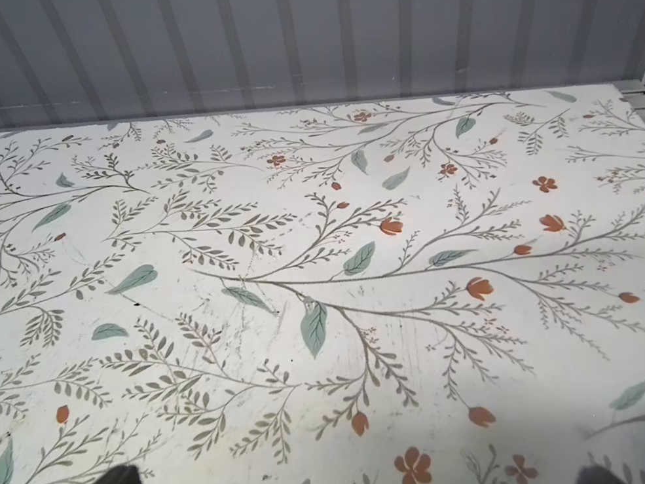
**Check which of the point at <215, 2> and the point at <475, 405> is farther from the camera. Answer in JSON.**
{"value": "point at <215, 2>"}

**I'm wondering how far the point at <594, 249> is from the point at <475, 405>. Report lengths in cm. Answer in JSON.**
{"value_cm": 12.9}

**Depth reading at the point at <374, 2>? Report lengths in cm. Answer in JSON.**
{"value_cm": 40.6}

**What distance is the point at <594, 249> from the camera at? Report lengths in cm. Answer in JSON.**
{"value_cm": 25.9}

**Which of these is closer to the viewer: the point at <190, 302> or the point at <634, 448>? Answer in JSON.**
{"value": "point at <634, 448>"}

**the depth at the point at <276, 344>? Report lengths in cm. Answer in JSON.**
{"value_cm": 25.0}

